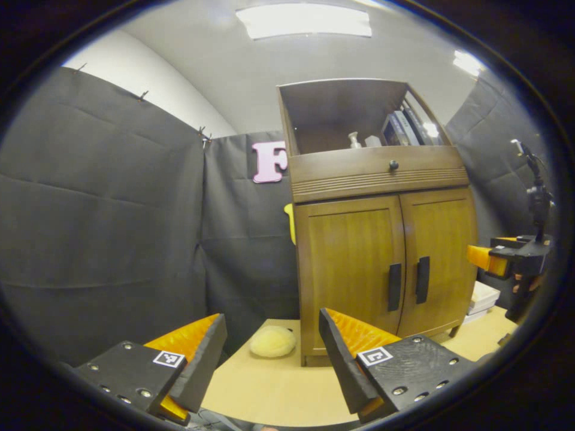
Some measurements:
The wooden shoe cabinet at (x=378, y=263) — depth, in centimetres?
Depth: 36.9 centimetres.
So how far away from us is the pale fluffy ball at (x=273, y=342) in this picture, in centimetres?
Somewhere near 47.5 centimetres.
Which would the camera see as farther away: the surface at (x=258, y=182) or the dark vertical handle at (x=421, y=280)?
The surface at (x=258, y=182) is farther.
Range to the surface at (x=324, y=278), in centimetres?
I'd estimate 38.8 centimetres.
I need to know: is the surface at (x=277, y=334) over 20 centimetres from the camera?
yes
